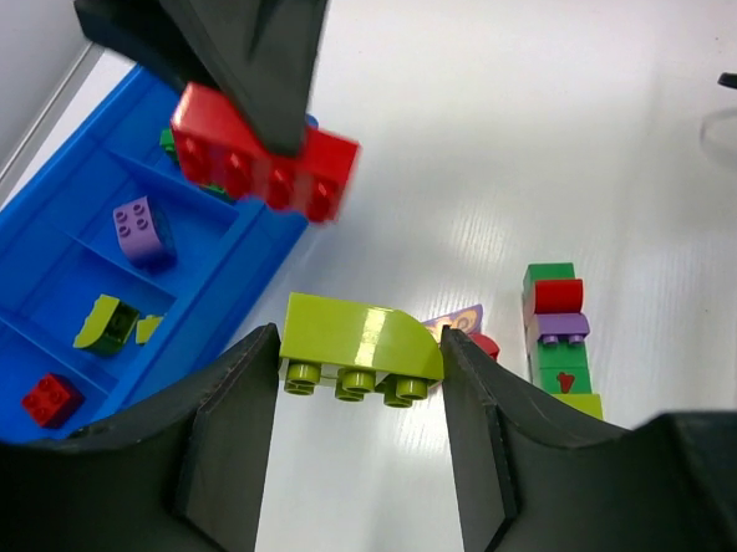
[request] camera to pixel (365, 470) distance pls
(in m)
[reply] Approximately 0.352 m.
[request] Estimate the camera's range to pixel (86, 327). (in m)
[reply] Approximately 0.397 m.
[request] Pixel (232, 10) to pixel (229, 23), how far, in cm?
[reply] Approximately 0.5 cm.
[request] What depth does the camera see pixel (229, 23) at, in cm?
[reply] Approximately 16.8 cm.
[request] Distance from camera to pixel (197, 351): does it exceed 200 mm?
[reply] Yep.
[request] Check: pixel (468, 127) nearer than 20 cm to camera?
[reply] Nope.
